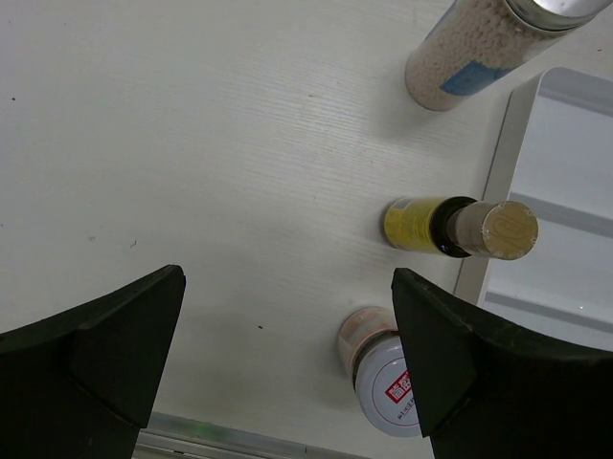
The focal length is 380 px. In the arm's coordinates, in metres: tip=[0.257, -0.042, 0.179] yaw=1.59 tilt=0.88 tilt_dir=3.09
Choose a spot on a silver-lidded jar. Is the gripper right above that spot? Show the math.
Silver-lidded jar: at (482, 38)
Spot straight below the gripper: (277, 251)
Error right in the picture ≈ 0.112 m
Error up in the picture ≈ 0.125 m
Picture right, in the arm's axes = (cos(yaw), sin(yaw)) = (cos(1.59), sin(1.59)) = (-0.019, 1.000)
Picture up, in the arm's axes = (-sin(yaw), cos(yaw)) = (-1.000, -0.019)
Move = error right × picture right + error up × picture up = 0.112 × (-0.019, 1.000) + 0.125 × (-1.000, -0.019) = (-0.127, 0.110) m
Goal = tip + move = (0.257, -0.042) + (-0.127, 0.110) = (0.130, 0.068) m
Distance to move = √((-0.127)² + 0.110²) = 0.168 m
Lined up (within 0.02 m)? 0.168 ≥ 0.02, so no
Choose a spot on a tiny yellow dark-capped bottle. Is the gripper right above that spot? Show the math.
Tiny yellow dark-capped bottle: at (458, 227)
Spot straight below the gripper: (277, 251)
Error right in the picture ≈ 0.089 m
Error up in the picture ≈ 0.019 m
Picture right, in the arm's axes = (cos(yaw), sin(yaw)) = (cos(1.59), sin(1.59)) = (-0.019, 1.000)
Picture up, in the arm's axes = (-sin(yaw), cos(yaw)) = (-1.000, -0.019)
Move = error right × picture right + error up × picture up = 0.089 × (-0.019, 1.000) + 0.019 × (-1.000, -0.019) = (-0.021, 0.089) m
Goal = tip + move = (0.257, -0.042) + (-0.021, 0.089) = (0.236, 0.047) m
Distance to move = √((-0.021)² + 0.089²) = 0.091 m
Lined up (within 0.02 m)? 0.091 ≥ 0.02, so no
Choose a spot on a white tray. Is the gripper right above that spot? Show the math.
White tray: at (552, 164)
Spot straight below the gripper: (277, 251)
Error right in the picture ≈ 0.236 m
Error up in the picture ≈ 0.074 m
Picture right, in the arm's axes = (cos(yaw), sin(yaw)) = (cos(1.59), sin(1.59)) = (-0.019, 1.000)
Picture up, in the arm's axes = (-sin(yaw), cos(yaw)) = (-1.000, -0.019)
Move = error right × picture right + error up × picture up = 0.236 × (-0.019, 1.000) + 0.074 × (-1.000, -0.019) = (-0.078, 0.235) m
Goal = tip + move = (0.257, -0.042) + (-0.078, 0.235) = (0.179, 0.193) m
Distance to move = √((-0.078)² + 0.235²) = 0.248 m
Lined up (within 0.02 m)? 0.248 ≥ 0.02, so no
